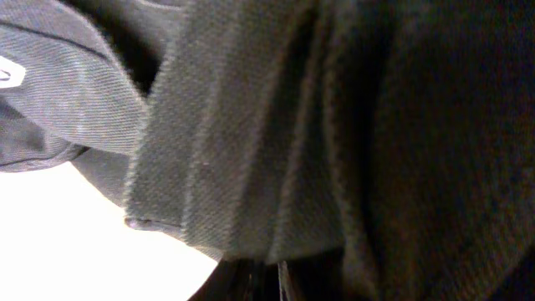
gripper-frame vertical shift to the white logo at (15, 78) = up by 5.5cm
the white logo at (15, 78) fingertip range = 10.5cm
